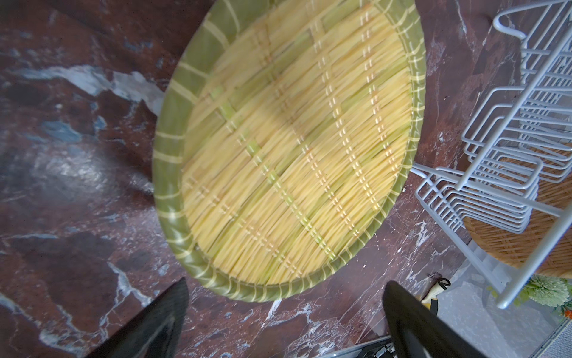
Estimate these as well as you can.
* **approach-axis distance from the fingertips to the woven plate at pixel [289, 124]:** 5 cm
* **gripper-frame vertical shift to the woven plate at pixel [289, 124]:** up by 6 cm
